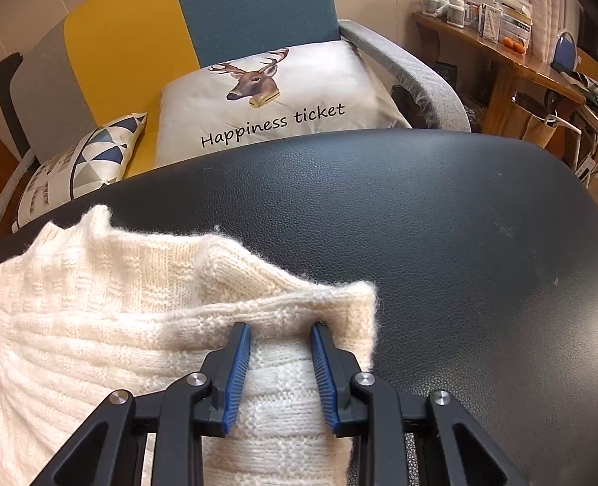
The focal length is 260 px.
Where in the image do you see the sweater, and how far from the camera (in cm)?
(94, 303), 14.1 cm

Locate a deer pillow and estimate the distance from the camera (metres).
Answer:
(277,103), 0.466 metres

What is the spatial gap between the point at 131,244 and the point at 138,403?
0.396 ft

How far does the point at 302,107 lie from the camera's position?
469 mm

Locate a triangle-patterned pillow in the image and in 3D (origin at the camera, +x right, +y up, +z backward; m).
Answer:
(90, 167), at (-0.493, 0.194, -0.467)

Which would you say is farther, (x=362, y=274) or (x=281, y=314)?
(x=362, y=274)

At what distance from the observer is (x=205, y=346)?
0.119 m

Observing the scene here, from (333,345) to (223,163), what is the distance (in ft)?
0.660

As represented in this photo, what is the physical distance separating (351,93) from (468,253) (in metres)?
0.431

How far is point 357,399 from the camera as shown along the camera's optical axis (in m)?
0.072

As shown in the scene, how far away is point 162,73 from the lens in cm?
55.0

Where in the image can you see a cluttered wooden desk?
[498,56]

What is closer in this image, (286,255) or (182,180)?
(286,255)

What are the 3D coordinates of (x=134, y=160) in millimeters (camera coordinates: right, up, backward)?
(-441, 234, -591)

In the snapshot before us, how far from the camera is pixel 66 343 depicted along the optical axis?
12.1 centimetres

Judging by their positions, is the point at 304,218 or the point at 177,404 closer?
the point at 177,404

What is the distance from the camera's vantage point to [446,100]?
12.45 inches

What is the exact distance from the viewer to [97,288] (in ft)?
0.481

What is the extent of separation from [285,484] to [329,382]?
57mm

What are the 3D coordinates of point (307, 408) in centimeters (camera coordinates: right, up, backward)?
(0.4, -6.7, -9.3)

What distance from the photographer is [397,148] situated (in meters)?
0.228
